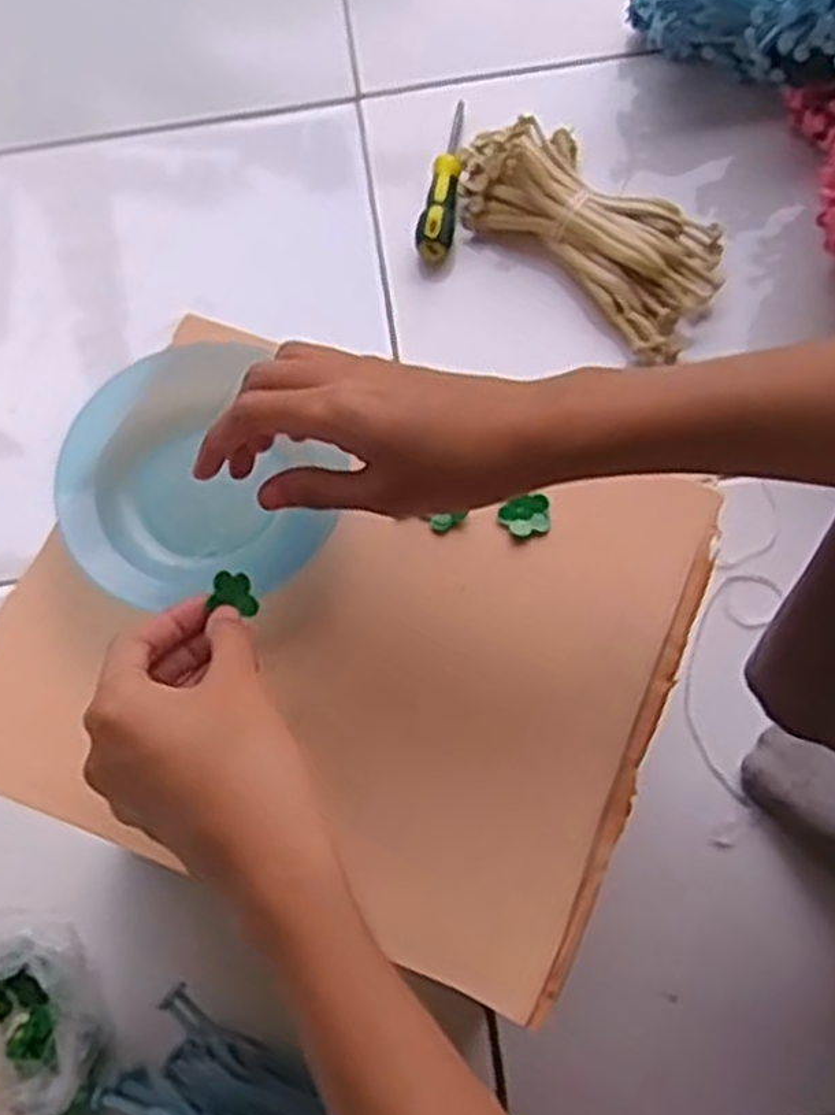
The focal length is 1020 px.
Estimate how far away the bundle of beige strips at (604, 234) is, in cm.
79.7
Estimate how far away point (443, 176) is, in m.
0.81
